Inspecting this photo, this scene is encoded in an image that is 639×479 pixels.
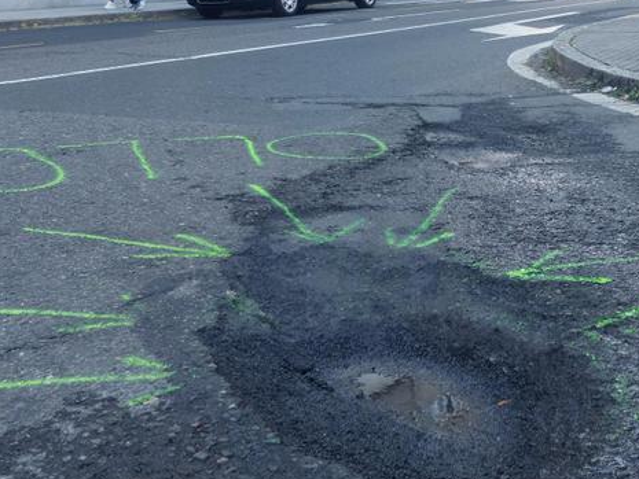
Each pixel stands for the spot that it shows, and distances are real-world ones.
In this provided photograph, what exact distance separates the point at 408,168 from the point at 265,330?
2.17 m

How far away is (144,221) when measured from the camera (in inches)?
155

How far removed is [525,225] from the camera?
3766mm

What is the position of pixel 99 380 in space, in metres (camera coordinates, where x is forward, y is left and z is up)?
(2.51, 0.60, -0.39)

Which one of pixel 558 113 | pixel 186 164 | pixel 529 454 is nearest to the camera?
pixel 529 454

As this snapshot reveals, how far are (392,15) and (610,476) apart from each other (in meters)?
15.7

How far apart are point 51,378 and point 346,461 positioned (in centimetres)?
93

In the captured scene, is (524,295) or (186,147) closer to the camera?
(524,295)

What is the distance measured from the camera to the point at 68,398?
2431 millimetres

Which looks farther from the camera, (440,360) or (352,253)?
(352,253)

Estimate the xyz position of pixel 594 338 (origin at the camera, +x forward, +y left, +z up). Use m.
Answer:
(2.67, -0.86, -0.31)

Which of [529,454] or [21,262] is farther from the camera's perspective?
[21,262]

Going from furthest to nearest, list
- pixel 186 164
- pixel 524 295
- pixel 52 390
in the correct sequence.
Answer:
pixel 186 164
pixel 524 295
pixel 52 390

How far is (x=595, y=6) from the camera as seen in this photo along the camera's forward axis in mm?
18446

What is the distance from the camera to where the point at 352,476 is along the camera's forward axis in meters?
2.04

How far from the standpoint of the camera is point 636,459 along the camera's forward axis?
2.05 meters

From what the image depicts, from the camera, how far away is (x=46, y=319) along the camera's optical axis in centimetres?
293

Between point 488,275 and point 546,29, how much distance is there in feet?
36.4

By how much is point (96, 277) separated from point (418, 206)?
1.53 m

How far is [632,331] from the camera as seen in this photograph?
8.87ft

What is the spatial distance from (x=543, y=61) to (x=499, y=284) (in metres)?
6.89

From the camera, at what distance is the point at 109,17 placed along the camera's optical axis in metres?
17.3

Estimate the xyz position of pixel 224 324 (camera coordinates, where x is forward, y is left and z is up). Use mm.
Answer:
(2853, 300, -272)
